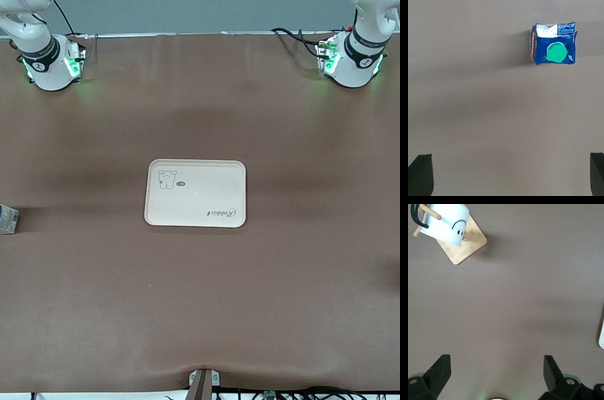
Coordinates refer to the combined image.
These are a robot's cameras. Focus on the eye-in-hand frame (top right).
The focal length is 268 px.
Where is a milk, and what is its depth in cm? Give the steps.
Pixel: (554, 44)
Edges: (553, 24), (553, 62)
Size in pixels = 62 - 24 = 38 px
Actual size ~ 6.1 cm
Distance = focal length * actual size / size in pixels = 268 * 6.1 / 38 = 43.0 cm
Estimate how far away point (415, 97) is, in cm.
65.9
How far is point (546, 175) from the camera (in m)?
0.694
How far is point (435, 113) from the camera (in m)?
0.666
